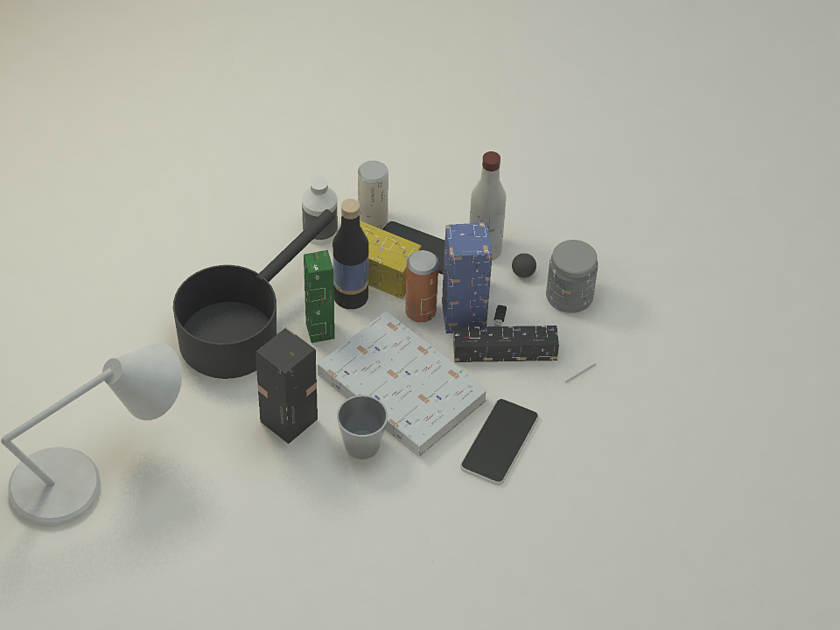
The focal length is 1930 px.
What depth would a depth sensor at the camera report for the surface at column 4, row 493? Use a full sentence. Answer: Seen from the camera, the surface at column 4, row 493 lies at a depth of 10.0 ft.
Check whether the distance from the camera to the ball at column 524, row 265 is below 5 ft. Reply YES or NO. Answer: NO
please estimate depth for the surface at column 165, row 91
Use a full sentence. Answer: The camera sees the surface at column 165, row 91 at a depth of 11.9 ft.
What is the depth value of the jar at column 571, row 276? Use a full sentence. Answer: The jar at column 571, row 276 is at a depth of 10.6 ft.
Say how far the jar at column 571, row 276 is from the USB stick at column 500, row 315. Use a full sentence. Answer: The straight-line distance between the jar at column 571, row 276 and the USB stick at column 500, row 315 is 0.5 ft.
